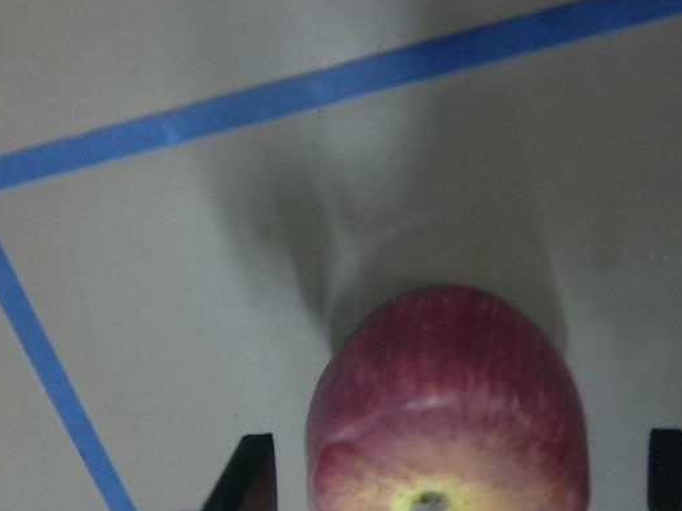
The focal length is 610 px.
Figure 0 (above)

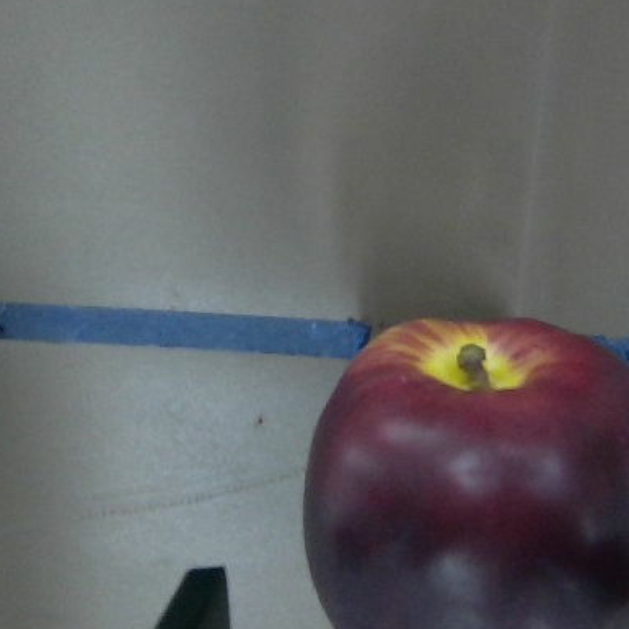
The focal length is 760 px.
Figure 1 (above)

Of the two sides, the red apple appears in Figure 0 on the right.
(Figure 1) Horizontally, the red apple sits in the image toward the right.
